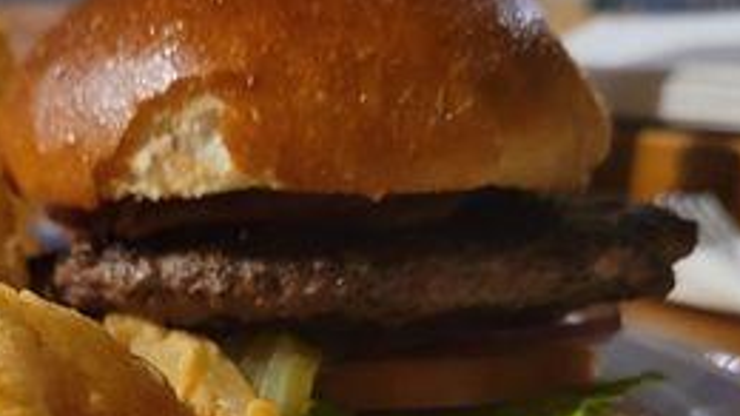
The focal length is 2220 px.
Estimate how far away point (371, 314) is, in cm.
40.1
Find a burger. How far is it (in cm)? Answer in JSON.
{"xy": [345, 212], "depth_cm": 40.8}
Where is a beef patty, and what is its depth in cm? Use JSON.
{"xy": [379, 266], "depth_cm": 39.9}
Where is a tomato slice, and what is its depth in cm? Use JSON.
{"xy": [456, 377], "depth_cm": 41.3}
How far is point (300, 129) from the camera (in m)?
0.393
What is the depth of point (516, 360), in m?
0.418
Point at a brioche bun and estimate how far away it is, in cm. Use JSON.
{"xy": [300, 81], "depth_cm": 39.4}
